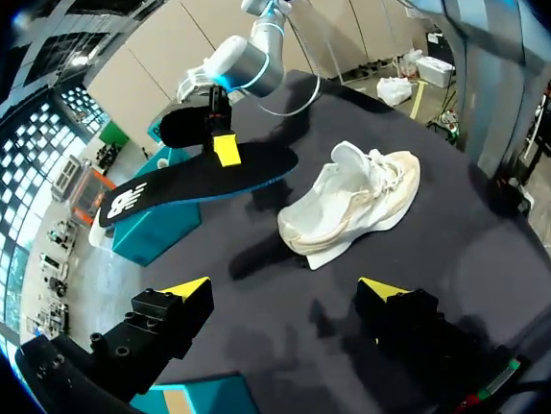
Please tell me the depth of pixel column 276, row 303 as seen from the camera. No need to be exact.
Around 34 centimetres
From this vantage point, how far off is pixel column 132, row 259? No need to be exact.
Around 53 centimetres
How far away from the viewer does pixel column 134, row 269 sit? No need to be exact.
Around 203 centimetres
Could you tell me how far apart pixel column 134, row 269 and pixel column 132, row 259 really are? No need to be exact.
Around 208 centimetres
